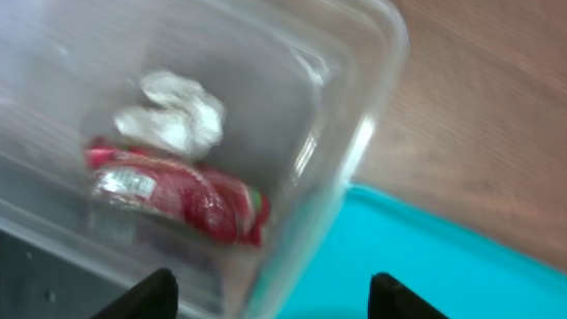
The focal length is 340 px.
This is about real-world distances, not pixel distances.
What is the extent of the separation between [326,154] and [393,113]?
0.06 meters

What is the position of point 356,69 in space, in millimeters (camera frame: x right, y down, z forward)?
(58, -72, 271)

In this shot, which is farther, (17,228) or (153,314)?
(17,228)

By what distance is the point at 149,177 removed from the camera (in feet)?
0.70

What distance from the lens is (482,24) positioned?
271 mm

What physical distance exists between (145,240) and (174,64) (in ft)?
0.47

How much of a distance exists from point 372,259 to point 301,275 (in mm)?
60

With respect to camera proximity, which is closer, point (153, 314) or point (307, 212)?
point (153, 314)

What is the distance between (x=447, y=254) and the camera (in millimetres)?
276

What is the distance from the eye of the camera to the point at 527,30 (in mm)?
272

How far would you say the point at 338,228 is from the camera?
27.3 cm

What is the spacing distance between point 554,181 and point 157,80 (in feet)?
1.07

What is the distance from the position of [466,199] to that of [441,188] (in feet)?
0.07

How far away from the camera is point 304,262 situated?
27.3cm

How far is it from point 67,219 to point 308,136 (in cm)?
20.8

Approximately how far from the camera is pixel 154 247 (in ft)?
0.88

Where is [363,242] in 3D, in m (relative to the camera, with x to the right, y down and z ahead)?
(0.065, 0.068, 0.274)

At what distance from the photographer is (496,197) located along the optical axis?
10.94 inches

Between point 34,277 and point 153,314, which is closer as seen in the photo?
point 153,314

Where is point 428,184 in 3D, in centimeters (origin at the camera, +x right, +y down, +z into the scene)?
(11.8, 2.0, 27.6)

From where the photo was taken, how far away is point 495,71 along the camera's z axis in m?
0.27
